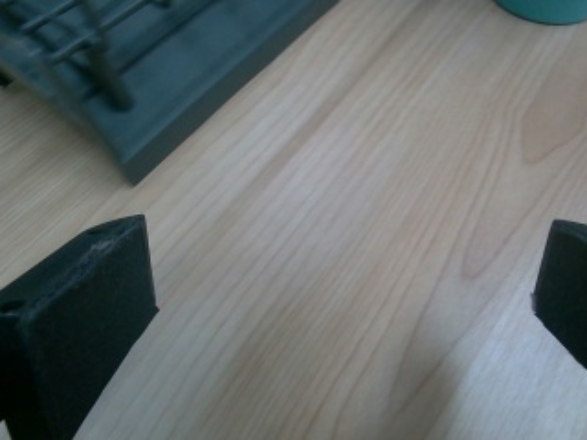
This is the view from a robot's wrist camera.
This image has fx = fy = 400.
Point [226, 48] is more remote from the camera than point [131, 338] by 8.9 centimeters.
The camera sees point [175, 151] at a depth of 16.4 centimeters.
The actual distance between point [175, 151] and point [131, 338] is close to 10.1 centimeters.
The distance from the camera to point [125, 147] is 14.9 centimeters.
In this image, the depth of point [158, 121] is roughly 15.4 centimeters.
Of point [393, 158] and point [373, 363], the more remote from the camera is point [393, 158].
distance from point [125, 147] to point [226, 48] is roughly 6.0 centimeters
